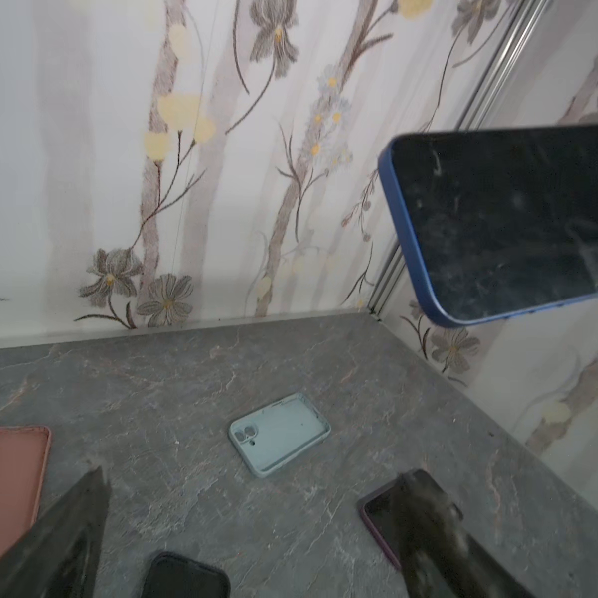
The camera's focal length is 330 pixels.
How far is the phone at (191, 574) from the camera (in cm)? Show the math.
Physical size ≈ 7.2 cm
Opposite edges: (147, 574), (226, 574)
Size in pixels = 226 − 147 = 79 px
Depth = focal length × physical size / size in pixels = 330 × 7.2 / 79 = 30.1 cm
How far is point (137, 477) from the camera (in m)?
0.360
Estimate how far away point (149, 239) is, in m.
0.526
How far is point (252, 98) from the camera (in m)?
0.497
